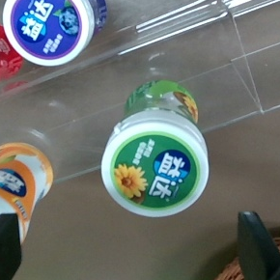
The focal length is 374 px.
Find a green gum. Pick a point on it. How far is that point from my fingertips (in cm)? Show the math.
Where the fingertips would meet: pixel (132, 216), depth: about 15.5 cm
Green gum: pixel (157, 157), depth: about 18.7 cm
Forward = object depth - fingertip depth = 18.7 - 15.5 = 3.2 cm
Right of the fingertips: about 1.0 cm
Down from the fingertips: about -1.9 cm
Straight-line distance = sqrt(forward^2 + right^2 + down^2) = sqrt(3.2^2 + 1.0^2 + (-1.9)^2) = 3.9 cm
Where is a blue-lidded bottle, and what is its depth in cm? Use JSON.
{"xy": [51, 18], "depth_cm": 23.0}
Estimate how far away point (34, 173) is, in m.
0.259
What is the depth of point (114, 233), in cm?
47.6
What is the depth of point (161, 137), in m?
0.184
